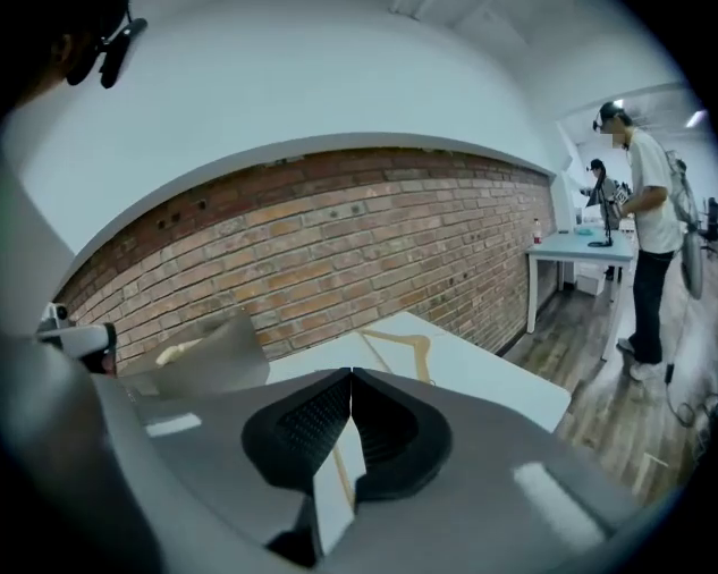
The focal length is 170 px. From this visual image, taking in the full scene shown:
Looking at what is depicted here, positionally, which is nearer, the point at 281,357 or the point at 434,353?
the point at 434,353

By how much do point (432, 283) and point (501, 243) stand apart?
64.6 centimetres

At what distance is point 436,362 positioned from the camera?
0.379 metres

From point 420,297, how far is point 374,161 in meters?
0.609

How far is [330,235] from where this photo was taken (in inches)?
23.37

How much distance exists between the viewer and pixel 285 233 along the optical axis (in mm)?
546

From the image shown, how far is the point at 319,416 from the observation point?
7.0 centimetres

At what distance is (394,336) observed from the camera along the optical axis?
552mm

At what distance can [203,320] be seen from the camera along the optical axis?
19.30 inches

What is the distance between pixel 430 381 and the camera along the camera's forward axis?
0.328 metres

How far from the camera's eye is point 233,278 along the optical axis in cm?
51.1

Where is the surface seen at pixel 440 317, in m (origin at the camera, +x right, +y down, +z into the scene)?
(0.403, 0.149, 0.798)

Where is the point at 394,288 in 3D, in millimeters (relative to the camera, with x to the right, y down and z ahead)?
(144, 7, 697)

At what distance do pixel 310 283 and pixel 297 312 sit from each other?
0.382ft

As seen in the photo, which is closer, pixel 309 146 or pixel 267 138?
pixel 267 138

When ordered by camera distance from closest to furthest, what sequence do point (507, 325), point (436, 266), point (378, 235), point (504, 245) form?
point (378, 235), point (436, 266), point (504, 245), point (507, 325)

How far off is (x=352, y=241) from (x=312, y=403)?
0.596m

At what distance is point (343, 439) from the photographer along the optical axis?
9.87 inches

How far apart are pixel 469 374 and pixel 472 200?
896 millimetres

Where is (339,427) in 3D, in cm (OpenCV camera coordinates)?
(-1.1, 8.4, 8.6)

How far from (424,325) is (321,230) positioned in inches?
19.21

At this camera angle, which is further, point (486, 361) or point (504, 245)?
point (504, 245)

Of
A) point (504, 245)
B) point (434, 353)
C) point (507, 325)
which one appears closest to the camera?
point (434, 353)
